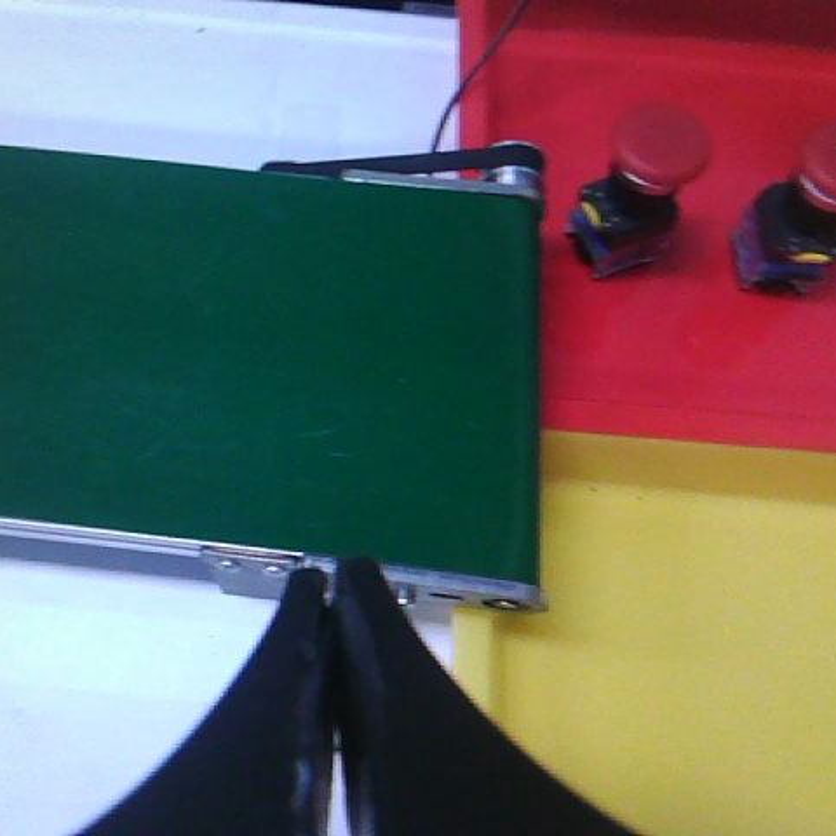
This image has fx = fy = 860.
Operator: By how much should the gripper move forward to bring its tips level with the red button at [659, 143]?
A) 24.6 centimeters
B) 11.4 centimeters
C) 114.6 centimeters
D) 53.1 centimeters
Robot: A)
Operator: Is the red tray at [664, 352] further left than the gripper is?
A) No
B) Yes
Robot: A)
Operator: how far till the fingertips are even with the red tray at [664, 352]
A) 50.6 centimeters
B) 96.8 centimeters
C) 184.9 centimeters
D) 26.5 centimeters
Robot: D)
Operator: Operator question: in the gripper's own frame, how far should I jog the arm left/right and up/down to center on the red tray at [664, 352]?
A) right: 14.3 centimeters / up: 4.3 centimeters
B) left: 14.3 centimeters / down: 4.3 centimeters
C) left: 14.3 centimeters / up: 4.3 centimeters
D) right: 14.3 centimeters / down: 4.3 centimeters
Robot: D)
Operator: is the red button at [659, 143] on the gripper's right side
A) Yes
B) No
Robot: A)
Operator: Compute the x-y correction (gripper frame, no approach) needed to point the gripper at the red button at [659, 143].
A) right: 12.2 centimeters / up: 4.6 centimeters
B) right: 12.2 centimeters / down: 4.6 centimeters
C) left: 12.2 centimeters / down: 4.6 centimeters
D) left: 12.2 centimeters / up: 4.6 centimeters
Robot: A)
